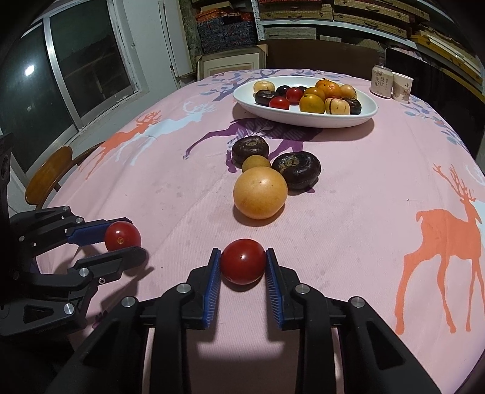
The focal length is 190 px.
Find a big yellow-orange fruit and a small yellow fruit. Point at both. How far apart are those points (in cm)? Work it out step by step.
Big yellow-orange fruit: pixel (260, 192), depth: about 13.6 cm
Small yellow fruit: pixel (255, 160), depth: about 17.0 cm
Difference across the image: about 3.2 cm
Depth difference = 17.0 - 13.6 = 3.4 cm
Straight-line distance = sqrt(difference across the image^2 + depth difference^2) = sqrt(3.2^2 + 3.4^2) = 4.7 cm
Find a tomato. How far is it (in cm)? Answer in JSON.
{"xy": [243, 259], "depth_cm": 10.7}
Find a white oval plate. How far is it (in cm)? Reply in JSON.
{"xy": [299, 118], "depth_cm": 20.4}
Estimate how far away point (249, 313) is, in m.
0.106
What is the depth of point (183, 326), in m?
0.060
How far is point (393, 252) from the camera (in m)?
0.111
